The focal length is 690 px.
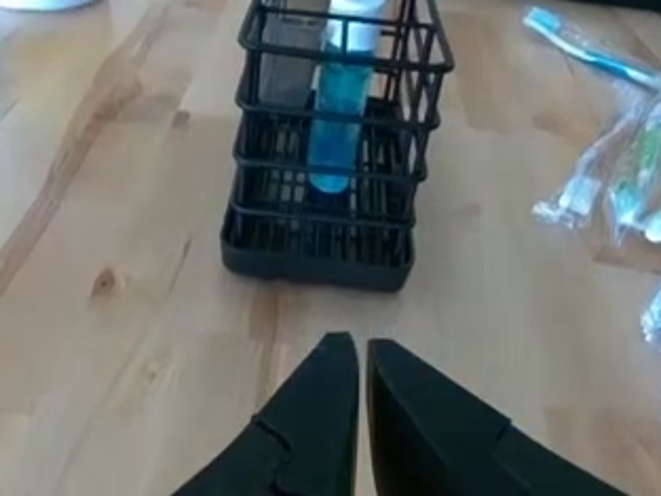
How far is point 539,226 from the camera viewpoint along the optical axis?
1.156ft

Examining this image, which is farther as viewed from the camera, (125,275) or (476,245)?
(476,245)

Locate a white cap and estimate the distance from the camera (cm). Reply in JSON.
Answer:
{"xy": [353, 7], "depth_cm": 27.2}

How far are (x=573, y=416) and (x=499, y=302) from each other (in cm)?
6.1

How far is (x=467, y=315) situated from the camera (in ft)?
0.959

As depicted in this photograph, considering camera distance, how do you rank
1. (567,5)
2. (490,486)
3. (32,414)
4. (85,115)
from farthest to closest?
(567,5) > (85,115) > (32,414) > (490,486)

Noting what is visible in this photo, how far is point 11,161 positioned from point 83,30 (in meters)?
0.180

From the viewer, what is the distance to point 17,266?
279mm

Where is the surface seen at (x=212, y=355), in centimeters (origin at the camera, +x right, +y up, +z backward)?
(-4.5, -4.0, -25.6)

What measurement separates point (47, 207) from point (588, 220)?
27.0 centimetres

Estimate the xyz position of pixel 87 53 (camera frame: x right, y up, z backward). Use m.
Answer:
(-0.163, 0.130, -0.448)

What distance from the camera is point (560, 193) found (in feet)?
1.250

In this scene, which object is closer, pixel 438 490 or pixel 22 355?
pixel 438 490

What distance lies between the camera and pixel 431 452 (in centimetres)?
7.1

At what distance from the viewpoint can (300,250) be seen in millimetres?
294

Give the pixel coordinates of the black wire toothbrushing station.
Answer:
[324,134]

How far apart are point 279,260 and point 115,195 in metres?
0.098

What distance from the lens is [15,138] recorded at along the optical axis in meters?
0.356

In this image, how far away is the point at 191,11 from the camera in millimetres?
530
